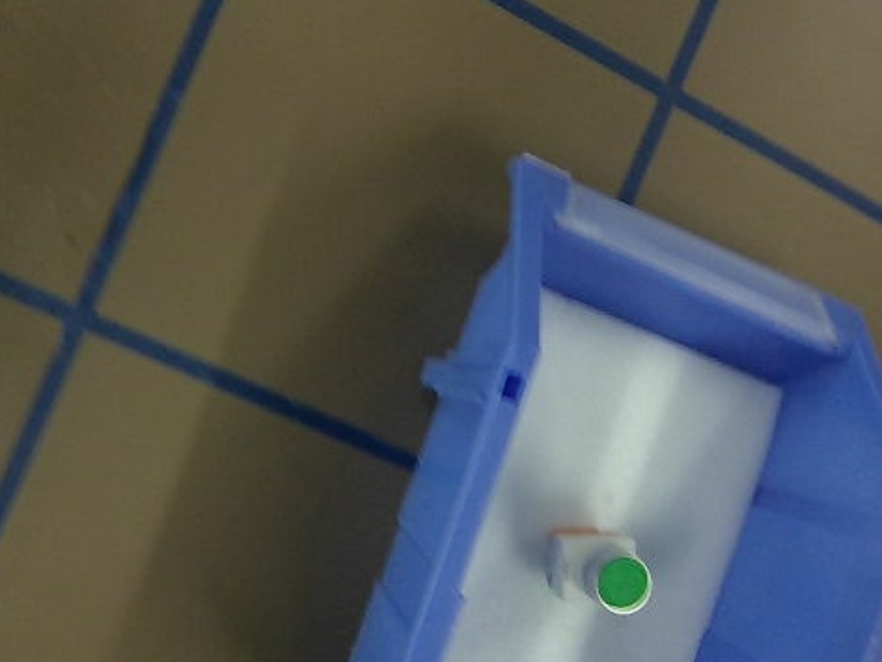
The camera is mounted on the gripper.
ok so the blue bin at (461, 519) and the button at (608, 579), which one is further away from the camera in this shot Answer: the button
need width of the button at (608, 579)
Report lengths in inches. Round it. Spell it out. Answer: one inch
